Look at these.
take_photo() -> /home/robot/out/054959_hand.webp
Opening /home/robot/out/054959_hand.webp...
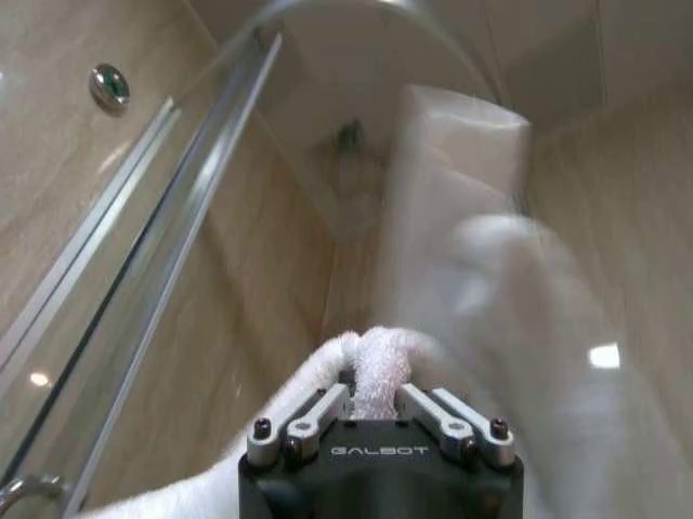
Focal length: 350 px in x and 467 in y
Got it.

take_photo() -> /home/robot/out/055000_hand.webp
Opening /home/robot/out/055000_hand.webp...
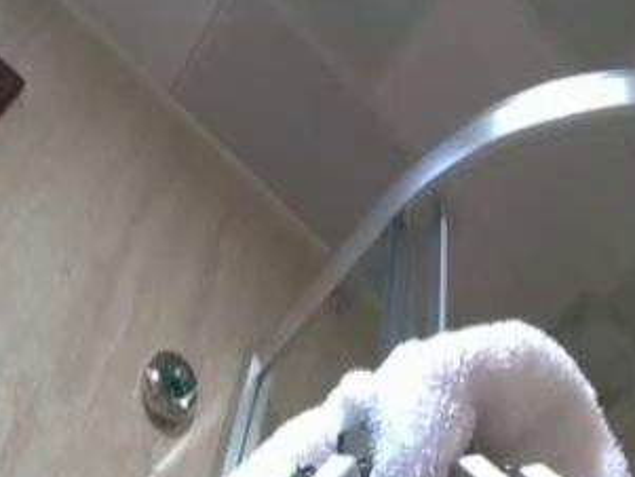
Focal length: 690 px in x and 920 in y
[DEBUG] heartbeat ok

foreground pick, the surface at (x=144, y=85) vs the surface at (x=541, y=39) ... the surface at (x=541, y=39)
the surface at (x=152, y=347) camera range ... 1.13 metres
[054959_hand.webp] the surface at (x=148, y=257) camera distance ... 0.50 metres
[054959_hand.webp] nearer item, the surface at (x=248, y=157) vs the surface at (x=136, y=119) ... the surface at (x=136, y=119)
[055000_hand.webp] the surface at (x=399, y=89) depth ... 1.32 metres
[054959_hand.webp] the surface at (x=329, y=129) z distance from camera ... 1.45 metres
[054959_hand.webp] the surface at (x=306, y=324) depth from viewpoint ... 1.43 metres
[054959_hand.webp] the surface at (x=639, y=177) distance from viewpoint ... 1.09 metres
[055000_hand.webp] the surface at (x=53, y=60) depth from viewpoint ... 1.29 metres
